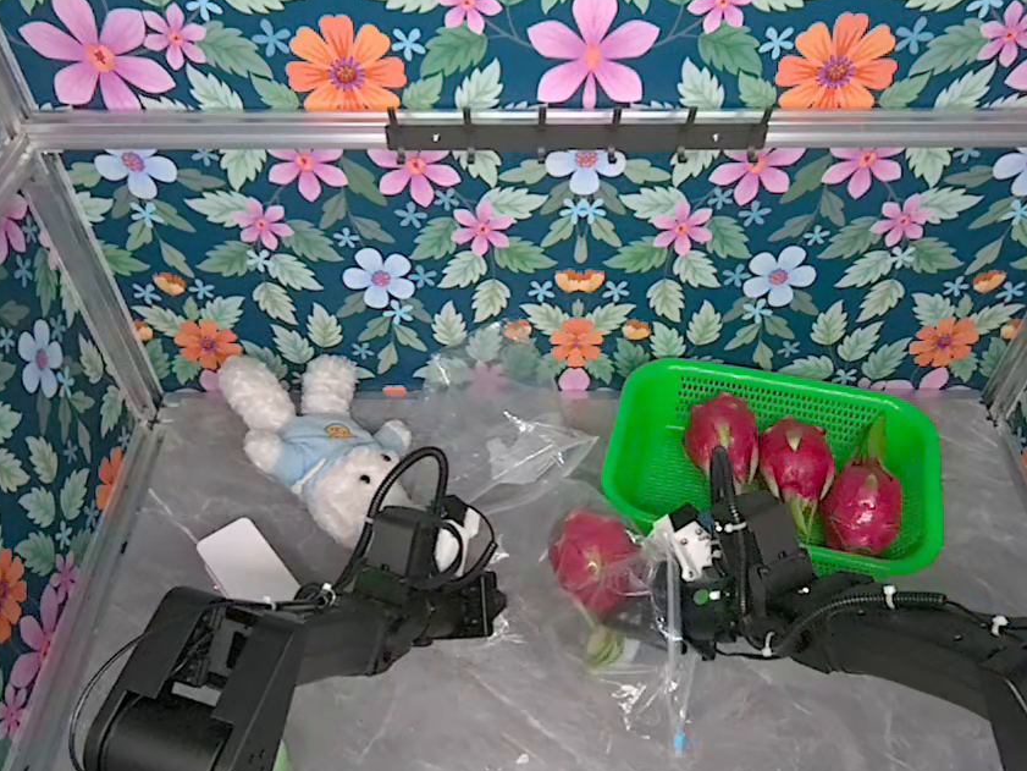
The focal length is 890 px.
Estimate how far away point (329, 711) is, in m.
0.945
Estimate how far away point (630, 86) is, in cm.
92.7
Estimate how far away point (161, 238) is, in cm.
106.2
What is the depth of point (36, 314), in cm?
101.2
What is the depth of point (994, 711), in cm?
50.9
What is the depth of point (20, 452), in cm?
99.1
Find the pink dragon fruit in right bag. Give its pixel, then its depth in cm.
(798, 457), 104.5 cm
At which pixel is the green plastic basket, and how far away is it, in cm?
(649, 466), 114.0 cm
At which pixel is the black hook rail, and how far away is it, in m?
(467, 135), 0.927 m
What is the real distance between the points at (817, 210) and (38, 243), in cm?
90.0
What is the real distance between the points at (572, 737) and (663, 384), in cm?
45.8
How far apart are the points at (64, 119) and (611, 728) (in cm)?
86.1
